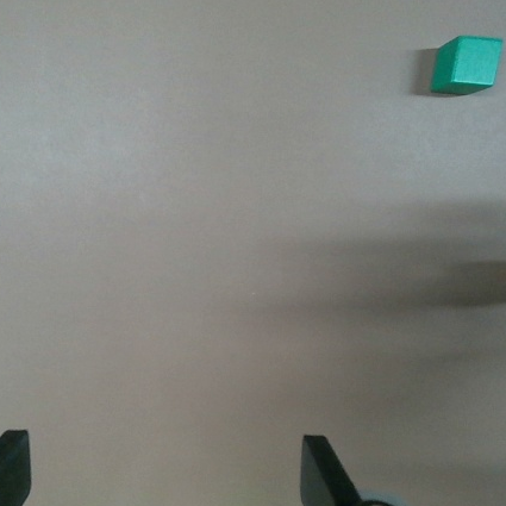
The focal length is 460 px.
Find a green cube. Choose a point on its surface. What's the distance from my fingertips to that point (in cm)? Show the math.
Where the fingertips would meet: pixel (166, 462), depth ~ 16.4 cm
Green cube: pixel (468, 60), depth ~ 51.0 cm
Ahead = object depth - fingertip depth = 51.0 - 16.4 = 34.6 cm
Right of the fingertips ~ 31.5 cm
Down from the fingertips ~ -31.7 cm
Straight-line distance = sqrt(ahead**2 + right**2 + down**2) = sqrt(34.6**2 + 31.5**2 + (-31.7)**2) = 56.5 cm
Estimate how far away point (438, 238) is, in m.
0.60
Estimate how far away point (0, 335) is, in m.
0.64
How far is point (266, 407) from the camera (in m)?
0.66
